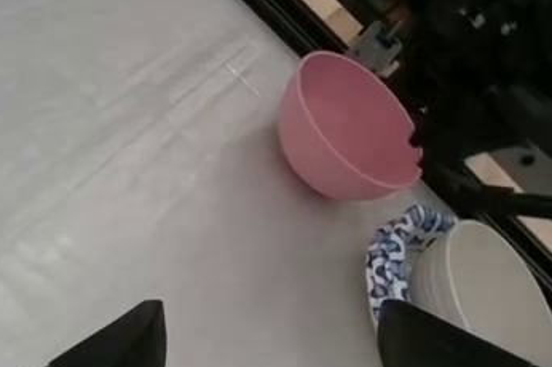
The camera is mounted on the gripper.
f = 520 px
[INFO] tool tip to the pink bowl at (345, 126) along axis (cm): 43.0
[INFO] the pink bowl lateral position vs fingertips (cm; use signs: + is right): +10.9
